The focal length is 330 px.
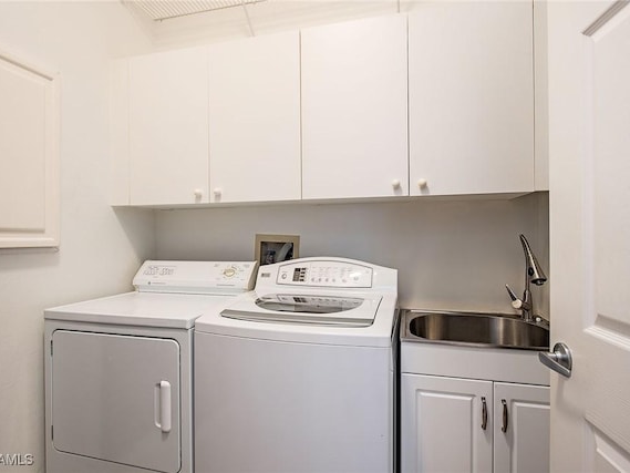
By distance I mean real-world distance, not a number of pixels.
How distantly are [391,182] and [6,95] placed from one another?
60.4 inches

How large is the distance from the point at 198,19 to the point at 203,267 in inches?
60.8

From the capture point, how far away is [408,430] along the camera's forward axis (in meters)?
1.26

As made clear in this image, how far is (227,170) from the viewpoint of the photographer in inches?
63.2

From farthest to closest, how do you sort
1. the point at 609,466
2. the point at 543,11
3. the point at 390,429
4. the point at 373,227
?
the point at 373,227
the point at 543,11
the point at 390,429
the point at 609,466

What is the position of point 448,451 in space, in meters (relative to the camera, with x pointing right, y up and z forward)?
(0.49, -0.78, 1.22)

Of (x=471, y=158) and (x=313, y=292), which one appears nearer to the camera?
(x=471, y=158)

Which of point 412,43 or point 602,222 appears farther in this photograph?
point 412,43

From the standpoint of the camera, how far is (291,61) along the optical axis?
1516 mm

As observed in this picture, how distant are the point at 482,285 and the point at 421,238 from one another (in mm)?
380

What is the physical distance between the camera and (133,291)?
6.19 ft

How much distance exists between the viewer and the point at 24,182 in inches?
51.7

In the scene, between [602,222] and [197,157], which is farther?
[197,157]

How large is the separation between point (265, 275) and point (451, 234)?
1.00 metres

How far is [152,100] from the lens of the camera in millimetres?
1686

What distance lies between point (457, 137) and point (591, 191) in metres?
0.71

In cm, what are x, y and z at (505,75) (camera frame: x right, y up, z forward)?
(75, 64, 133)

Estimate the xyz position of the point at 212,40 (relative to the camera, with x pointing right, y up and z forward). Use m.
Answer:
(-0.64, 1.22, 2.06)

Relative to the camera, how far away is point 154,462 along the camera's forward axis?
4.08ft

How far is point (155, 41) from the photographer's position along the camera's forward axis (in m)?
2.12

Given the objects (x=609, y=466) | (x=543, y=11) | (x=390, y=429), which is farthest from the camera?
(x=543, y=11)

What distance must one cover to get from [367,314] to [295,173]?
2.33ft

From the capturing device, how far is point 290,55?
152 centimetres
